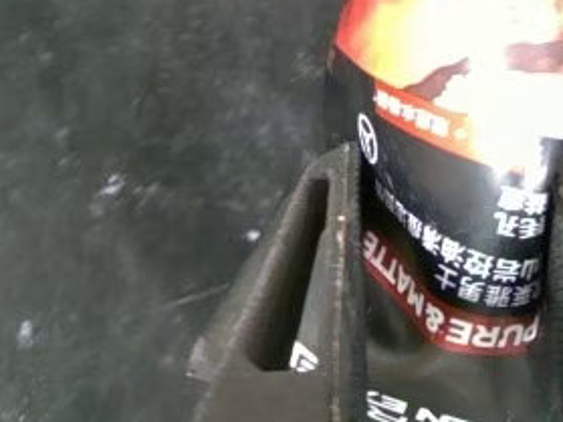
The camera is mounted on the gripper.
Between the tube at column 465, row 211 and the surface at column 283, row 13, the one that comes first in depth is the tube at column 465, row 211.
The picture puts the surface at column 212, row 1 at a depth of 15 centimetres.
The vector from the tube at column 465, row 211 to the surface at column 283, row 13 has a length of 7 centimetres.
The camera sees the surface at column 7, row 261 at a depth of 16 centimetres.
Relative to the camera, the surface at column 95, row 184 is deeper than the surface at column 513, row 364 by 5 centimetres.
